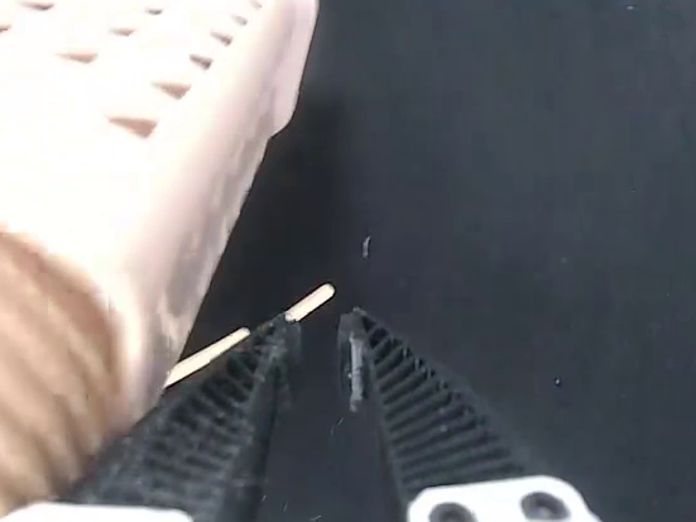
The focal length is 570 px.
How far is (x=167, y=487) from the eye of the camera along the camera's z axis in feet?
0.277

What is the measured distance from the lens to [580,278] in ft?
0.793

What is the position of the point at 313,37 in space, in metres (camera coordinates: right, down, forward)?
(-0.014, -0.095, 0.242)

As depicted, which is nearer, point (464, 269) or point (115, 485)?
point (115, 485)

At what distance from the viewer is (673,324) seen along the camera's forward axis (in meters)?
0.246

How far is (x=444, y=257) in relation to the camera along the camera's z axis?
0.235m

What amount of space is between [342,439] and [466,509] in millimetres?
150

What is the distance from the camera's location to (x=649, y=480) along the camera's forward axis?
23.8 centimetres

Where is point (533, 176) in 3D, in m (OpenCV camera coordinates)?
(0.079, -0.036, 0.245)

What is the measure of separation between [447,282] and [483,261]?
1.8 centimetres

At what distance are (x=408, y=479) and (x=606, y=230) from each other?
0.636 ft

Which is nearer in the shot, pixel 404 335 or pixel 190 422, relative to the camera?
pixel 190 422

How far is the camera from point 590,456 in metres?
0.235

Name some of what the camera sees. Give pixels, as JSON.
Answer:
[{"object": "basket", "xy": [113, 101]}]

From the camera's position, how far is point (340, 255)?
0.756ft

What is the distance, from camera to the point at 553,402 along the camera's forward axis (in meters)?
0.235

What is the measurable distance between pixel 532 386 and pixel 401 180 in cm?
9.9

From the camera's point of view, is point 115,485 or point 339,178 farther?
point 339,178
